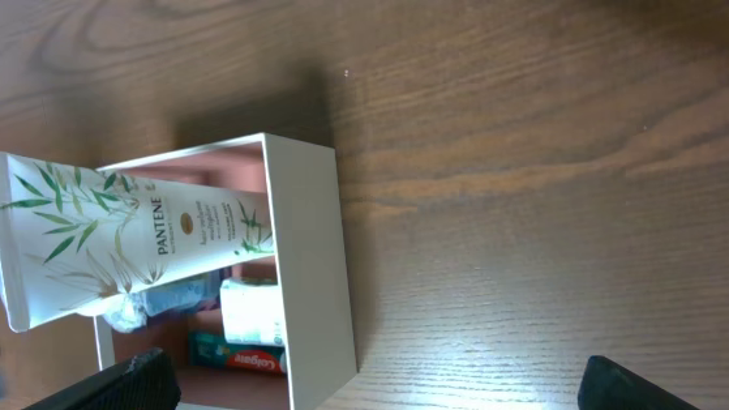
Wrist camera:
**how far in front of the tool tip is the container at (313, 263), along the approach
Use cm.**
About 19.5cm, forward only.

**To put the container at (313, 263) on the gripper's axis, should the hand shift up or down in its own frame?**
In the tool frame, the vertical direction toward the container at (313, 263) is down.

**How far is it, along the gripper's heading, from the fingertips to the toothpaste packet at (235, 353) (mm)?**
233mm.

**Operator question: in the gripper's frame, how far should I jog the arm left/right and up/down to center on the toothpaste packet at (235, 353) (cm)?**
It's 12.6cm to the left and 18.9cm down in the gripper's frame.

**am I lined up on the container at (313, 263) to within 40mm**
No

